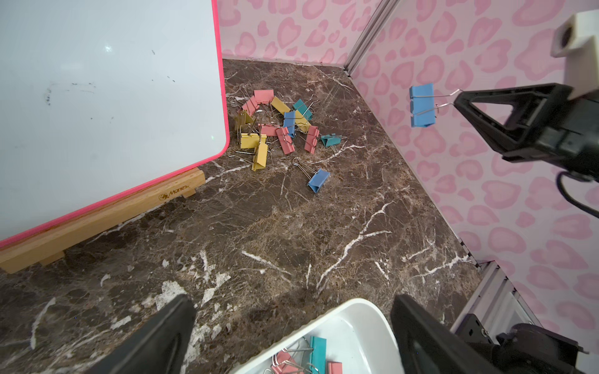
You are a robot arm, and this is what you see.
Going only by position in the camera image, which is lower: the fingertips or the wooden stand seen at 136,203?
The fingertips.
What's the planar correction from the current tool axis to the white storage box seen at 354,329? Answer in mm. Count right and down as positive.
95, 243
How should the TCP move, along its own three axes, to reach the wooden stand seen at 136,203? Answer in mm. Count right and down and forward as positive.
-178, 36, 143
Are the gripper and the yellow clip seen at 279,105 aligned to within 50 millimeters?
Yes.
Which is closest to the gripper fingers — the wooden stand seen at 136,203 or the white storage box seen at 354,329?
wooden stand
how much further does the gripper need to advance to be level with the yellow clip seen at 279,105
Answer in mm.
442
